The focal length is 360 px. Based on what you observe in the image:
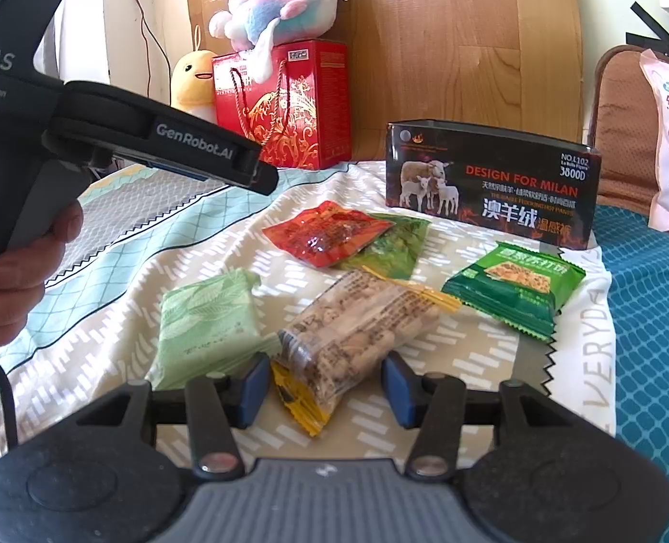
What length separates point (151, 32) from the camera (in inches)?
26.03

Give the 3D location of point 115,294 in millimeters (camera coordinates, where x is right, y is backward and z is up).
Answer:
(-167, -237, -16)

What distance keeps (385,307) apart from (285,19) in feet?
1.433

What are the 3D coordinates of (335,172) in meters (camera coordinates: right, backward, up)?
(0.002, -0.474, 0.135)

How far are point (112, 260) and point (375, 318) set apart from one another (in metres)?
0.256

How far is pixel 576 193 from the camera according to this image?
0.241m

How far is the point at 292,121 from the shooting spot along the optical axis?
49.7 centimetres

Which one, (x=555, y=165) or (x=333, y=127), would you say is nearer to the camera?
(x=555, y=165)

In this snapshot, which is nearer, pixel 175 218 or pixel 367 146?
pixel 175 218

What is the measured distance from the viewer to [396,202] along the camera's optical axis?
0.347 m

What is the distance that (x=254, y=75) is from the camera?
16.80 inches

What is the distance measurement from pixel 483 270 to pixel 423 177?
0.146 meters

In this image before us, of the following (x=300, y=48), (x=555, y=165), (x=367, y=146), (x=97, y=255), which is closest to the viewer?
(x=555, y=165)

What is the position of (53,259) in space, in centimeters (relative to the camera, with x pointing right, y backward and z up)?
(-12.8, -12.7, 0.6)

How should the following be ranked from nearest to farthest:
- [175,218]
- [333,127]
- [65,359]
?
[65,359], [175,218], [333,127]

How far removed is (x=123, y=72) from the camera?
66.1 cm

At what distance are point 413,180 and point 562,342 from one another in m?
0.210

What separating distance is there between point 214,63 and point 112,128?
0.534 metres

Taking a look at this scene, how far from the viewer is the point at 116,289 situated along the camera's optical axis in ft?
0.794

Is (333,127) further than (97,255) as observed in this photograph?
Yes

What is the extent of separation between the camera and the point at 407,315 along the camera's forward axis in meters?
0.148

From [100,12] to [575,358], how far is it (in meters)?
1.032

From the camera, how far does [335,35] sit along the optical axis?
494 mm
